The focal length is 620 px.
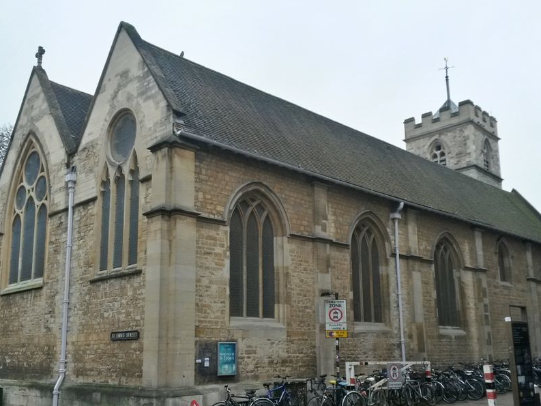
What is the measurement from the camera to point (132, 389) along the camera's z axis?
45.7ft

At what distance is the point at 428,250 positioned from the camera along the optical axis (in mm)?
22821

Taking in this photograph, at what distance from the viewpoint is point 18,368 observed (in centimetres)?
1867

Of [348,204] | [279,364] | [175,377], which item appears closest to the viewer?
[175,377]

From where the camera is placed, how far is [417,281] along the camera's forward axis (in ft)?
71.1

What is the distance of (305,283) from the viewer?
57.7 ft

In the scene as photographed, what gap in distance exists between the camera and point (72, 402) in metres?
15.8

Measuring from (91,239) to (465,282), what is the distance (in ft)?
48.7

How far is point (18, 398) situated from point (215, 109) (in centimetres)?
1008

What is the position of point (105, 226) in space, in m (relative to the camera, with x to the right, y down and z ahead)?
(-4.47, 0.65, 16.90)

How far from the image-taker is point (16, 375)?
61.3 feet

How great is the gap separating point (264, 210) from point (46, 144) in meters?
7.88

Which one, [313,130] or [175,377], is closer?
[175,377]

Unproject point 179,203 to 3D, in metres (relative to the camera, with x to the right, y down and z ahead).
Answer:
(-2.14, 0.00, 14.59)

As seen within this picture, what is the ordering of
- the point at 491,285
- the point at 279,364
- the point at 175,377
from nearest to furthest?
the point at 175,377, the point at 279,364, the point at 491,285

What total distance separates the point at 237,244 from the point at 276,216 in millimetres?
1656

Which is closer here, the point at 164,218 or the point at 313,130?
the point at 164,218

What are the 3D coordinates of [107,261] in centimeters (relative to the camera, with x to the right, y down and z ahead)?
(-427, 154, 1635)

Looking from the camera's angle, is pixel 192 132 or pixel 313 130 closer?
pixel 192 132

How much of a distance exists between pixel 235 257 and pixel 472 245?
1312 centimetres

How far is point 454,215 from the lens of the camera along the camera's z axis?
79.0 ft

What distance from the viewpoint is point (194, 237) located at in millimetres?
14682

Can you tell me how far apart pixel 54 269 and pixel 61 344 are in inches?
90.4
